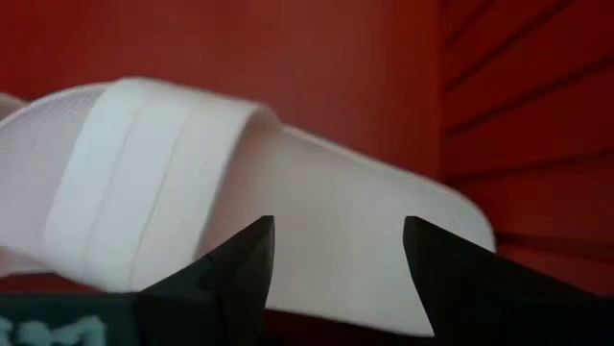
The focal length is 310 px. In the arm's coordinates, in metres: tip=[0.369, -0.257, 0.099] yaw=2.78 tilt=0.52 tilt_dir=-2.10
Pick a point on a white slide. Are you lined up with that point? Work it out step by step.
White slide: pixel (148, 162)
Going straight down, the gripper lands at: (320, 225)
Error right in the picture ≈ -0.074 m
Error up in the picture ≈ 0.026 m
Picture right, in the arm's axes = (cos(yaw), sin(yaw)) = (cos(2.78), sin(2.78)) = (-0.935, 0.354)
Picture up, in the arm's axes = (-sin(yaw), cos(yaw)) = (-0.354, -0.935)
Move = error right × picture right + error up × picture up = -0.074 × (-0.935, 0.354) + 0.026 × (-0.354, -0.935) = (0.060, -0.051) m
Goal = tip + move = (0.369, -0.257) + (0.060, -0.051) = (0.429, -0.308) m
Length of the move = √(0.060² + (-0.051)²) = 0.079 m
Lined up (within 0.02 m)? 0.079 ≥ 0.02, so no
